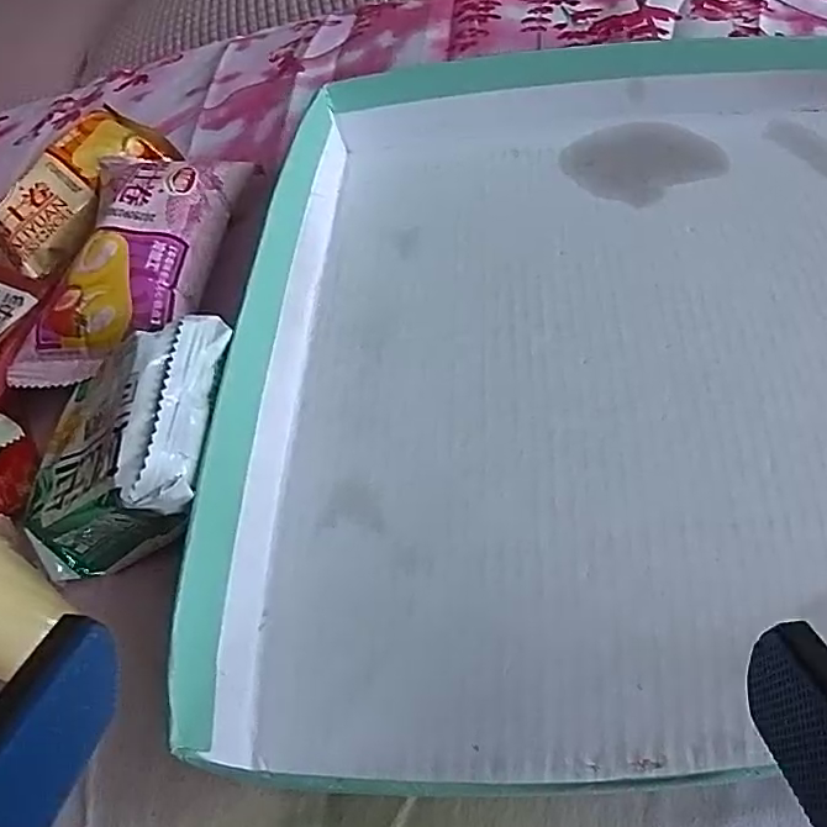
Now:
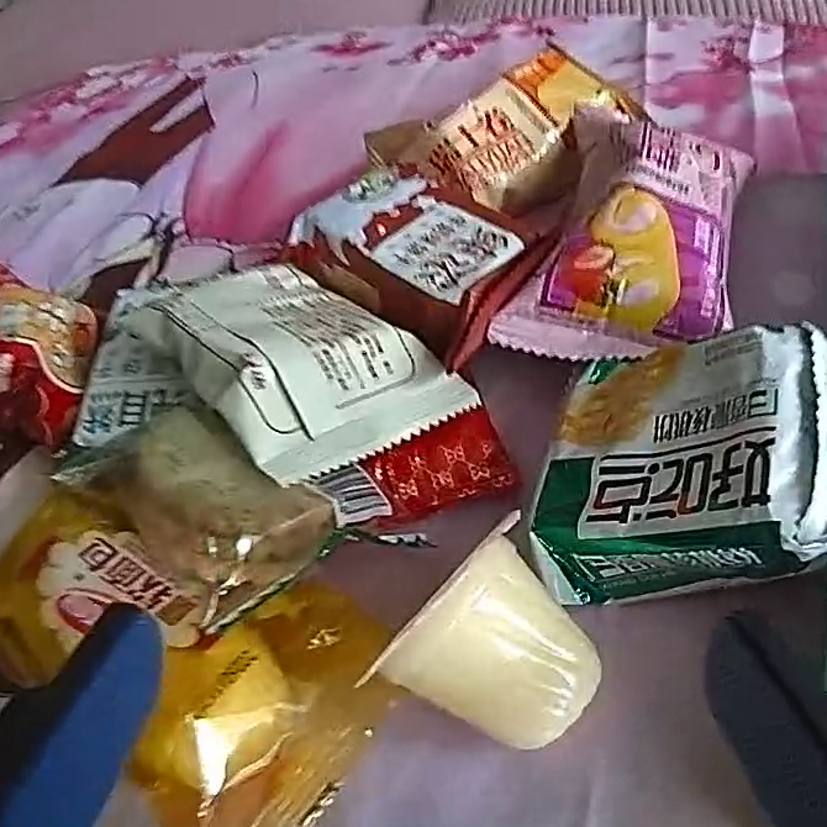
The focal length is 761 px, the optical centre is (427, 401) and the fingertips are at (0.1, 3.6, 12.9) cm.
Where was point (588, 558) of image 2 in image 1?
[60, 540]
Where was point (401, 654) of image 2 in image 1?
out of view
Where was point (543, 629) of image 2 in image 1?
[20, 600]
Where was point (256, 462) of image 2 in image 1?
out of view
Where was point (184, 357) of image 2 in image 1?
out of view
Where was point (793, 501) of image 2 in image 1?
[135, 469]
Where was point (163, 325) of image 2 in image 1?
out of view
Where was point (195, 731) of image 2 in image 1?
out of view
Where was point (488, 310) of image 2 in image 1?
[3, 362]
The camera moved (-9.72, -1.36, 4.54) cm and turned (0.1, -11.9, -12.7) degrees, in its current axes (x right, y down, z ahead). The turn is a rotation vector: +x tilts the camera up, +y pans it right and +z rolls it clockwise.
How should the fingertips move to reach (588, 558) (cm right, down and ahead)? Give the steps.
In image 1: (60, 540)
Lens distortion: too large to triangulate
Estimated depth ~ 15.3 cm
Right of the camera ~ 3.3 cm
Down from the camera ~ 3.3 cm
From the fingertips = (right, down, depth) - fingertips = (3.3, 3.3, 15.3) - (0.1, 3.6, 12.9) = (3.2, -0.3, 2.4) cm
Would the fingertips close on that exact spot? no
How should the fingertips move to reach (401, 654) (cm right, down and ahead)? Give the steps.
In image 1: out of view, so can't triangulate
Estimated depth ~ 13.1 cm
Right of the camera ~ -0.5 cm
Down from the camera ~ 4.5 cm
From the fingertips = (right, down, depth) - fingertips = (-0.5, 4.5, 13.1) - (0.1, 3.6, 12.9) = (-0.6, 0.9, 0.2) cm
Would the fingertips close on that exact spot? yes
